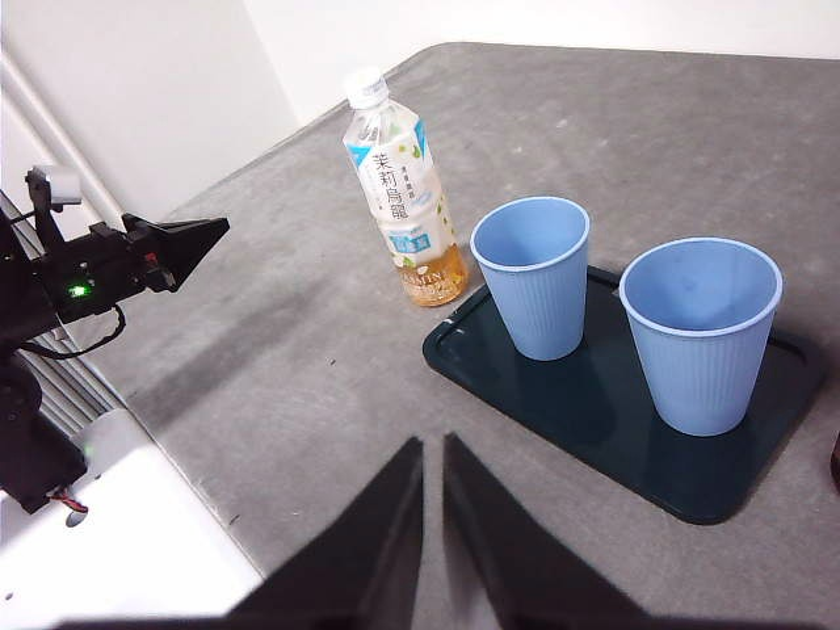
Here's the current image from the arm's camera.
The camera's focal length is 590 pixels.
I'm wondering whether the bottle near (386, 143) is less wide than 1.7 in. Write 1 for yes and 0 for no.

0

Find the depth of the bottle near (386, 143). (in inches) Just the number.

16.7

